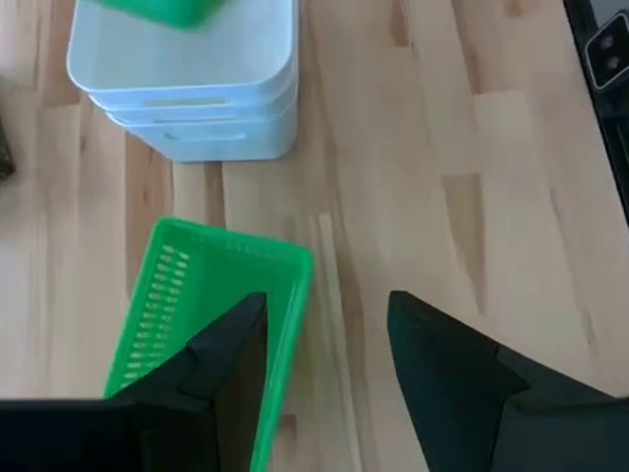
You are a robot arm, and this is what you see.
Where should a robot be, left or right of the green basket at [207, 264], to pull it away from the side edge of the picture it's nearest?
a. left b. right
=> b.
Which way should a virtual pan shift the view, left or right, so that the green basket at [207, 264] drifts toward the edge?
a. left b. right
=> b.
